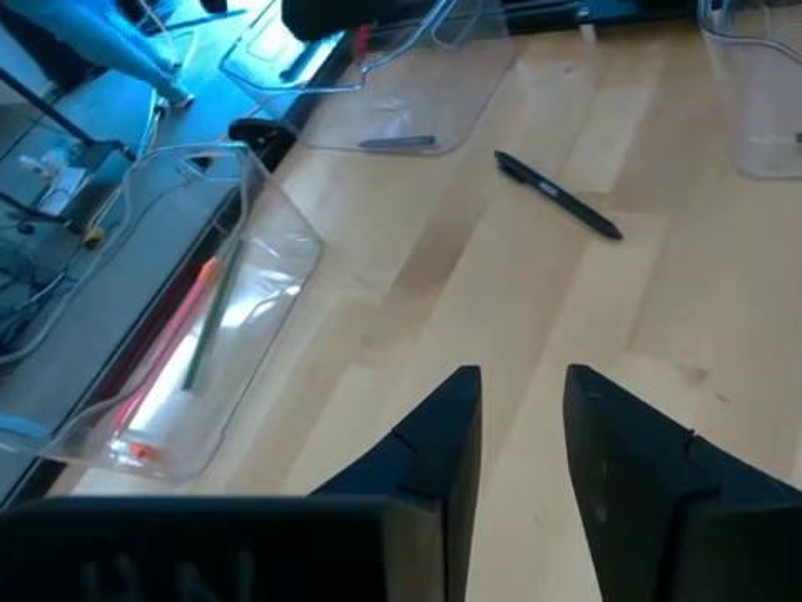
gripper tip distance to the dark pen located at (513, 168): 33.8 cm
